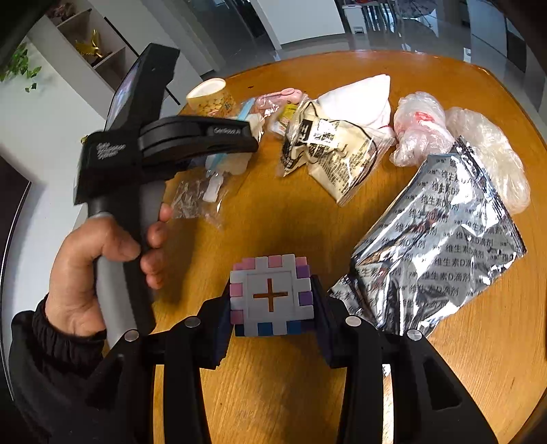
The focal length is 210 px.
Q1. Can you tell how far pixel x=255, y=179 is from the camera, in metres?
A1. about 0.205 metres

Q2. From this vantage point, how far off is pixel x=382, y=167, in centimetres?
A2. about 15.7 centimetres

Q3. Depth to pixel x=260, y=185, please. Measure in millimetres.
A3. about 198 millimetres

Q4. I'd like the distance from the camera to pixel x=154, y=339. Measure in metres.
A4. about 0.069 metres

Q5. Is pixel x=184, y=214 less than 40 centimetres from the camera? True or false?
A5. true

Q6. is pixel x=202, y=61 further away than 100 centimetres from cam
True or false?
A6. true

